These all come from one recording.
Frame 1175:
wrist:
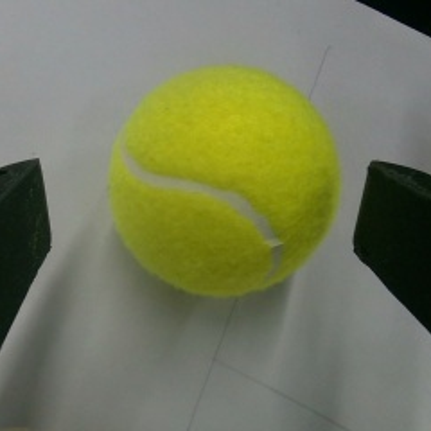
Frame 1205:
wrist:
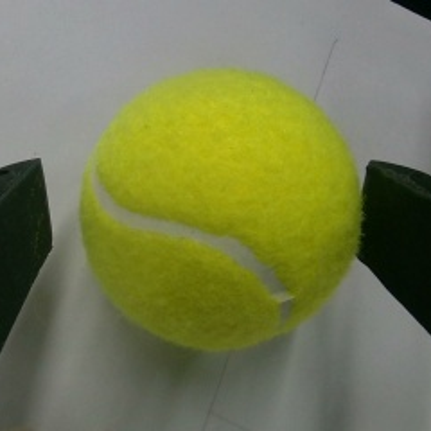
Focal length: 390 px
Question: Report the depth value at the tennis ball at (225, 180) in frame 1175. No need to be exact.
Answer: 87 millimeters

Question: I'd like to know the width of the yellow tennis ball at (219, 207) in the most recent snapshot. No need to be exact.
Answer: 56 millimeters

